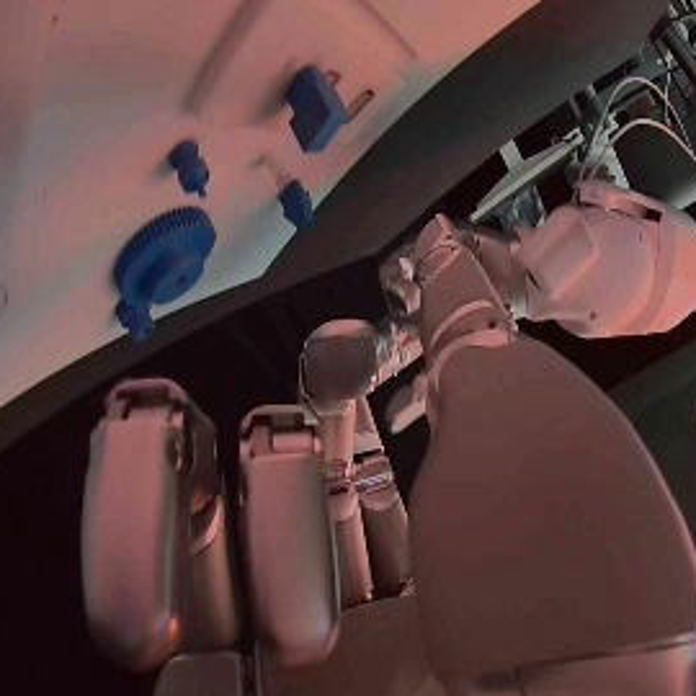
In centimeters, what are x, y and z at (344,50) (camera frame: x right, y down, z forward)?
(-0.7, -10.8, 14.0)

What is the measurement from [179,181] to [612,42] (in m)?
0.485

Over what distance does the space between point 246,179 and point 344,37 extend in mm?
91

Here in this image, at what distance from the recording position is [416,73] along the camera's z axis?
19.5 cm

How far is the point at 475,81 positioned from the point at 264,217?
200 mm

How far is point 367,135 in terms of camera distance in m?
0.244

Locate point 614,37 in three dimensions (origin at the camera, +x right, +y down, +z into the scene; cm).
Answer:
(29.7, -32.1, 27.8)

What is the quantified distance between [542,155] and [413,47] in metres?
1.471

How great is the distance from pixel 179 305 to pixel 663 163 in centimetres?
163.4

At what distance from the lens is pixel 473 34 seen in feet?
0.593

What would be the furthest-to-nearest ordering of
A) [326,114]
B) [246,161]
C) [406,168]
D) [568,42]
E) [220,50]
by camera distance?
[406,168] > [568,42] > [246,161] > [326,114] > [220,50]

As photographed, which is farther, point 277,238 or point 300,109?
point 277,238

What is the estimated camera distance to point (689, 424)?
1601mm

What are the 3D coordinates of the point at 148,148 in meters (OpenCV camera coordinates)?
(-0.084, -0.065, 0.126)

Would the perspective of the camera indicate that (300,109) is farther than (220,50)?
Yes

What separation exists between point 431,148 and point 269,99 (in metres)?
0.278

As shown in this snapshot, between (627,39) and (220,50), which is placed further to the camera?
(627,39)

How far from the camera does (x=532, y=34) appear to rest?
217 millimetres

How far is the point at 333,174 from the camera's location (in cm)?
27.6

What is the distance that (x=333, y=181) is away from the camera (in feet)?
0.953

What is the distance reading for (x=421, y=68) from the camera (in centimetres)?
19.2

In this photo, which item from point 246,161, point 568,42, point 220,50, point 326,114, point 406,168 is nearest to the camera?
point 220,50

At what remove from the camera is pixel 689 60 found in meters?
0.299
